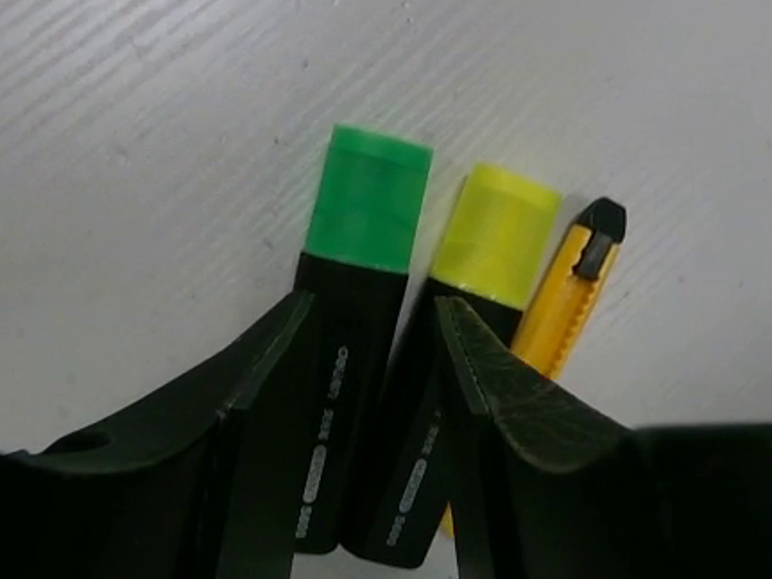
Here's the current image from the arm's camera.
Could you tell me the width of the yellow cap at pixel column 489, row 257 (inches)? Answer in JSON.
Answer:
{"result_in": 1.0}
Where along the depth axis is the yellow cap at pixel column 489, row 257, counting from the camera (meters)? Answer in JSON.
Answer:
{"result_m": 0.175}
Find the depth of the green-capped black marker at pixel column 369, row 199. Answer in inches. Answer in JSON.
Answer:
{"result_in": 6.6}
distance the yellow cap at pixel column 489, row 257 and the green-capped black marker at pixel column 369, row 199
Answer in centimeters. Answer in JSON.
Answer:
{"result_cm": 3.4}
